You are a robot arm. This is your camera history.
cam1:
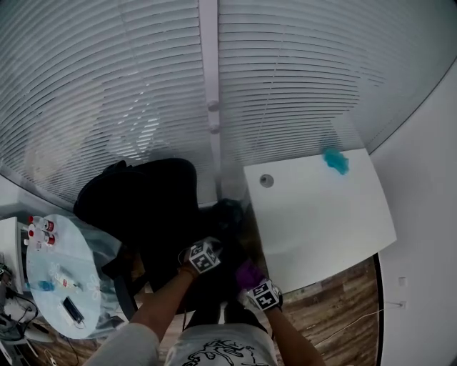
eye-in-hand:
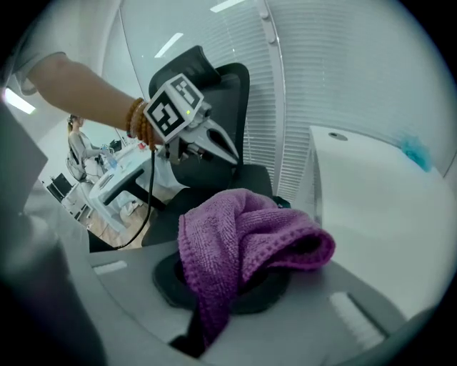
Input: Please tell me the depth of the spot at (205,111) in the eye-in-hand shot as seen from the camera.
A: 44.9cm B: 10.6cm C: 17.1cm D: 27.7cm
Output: C
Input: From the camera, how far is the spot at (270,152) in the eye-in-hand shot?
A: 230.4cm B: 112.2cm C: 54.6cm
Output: C
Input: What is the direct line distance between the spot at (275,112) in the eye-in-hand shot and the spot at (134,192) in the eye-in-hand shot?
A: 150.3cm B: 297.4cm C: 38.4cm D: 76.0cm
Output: D
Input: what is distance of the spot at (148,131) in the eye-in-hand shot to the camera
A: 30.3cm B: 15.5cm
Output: B
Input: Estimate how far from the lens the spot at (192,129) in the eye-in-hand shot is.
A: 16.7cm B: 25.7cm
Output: A
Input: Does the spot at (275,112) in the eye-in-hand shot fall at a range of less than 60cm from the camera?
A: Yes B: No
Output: A
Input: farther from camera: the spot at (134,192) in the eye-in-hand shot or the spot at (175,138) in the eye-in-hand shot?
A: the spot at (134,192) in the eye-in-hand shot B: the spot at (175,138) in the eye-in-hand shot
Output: A
